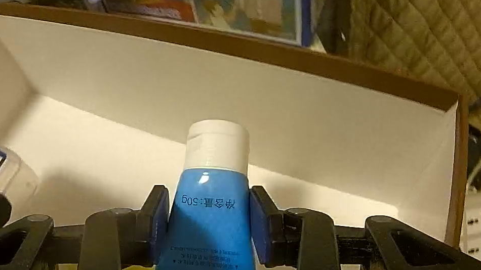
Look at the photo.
Operator: Between the blue hand cream tube and the white cap, which is further from where the shot was taken?
Robot: My answer is the white cap.
Operator: How wide is the white cap, so I know how far to open the claw?
Robot: Looks like 2.4 cm.
Operator: How far is the blue hand cream tube near (207,255) away from the white cap near (215,143)?
Robot: ~4.3 cm
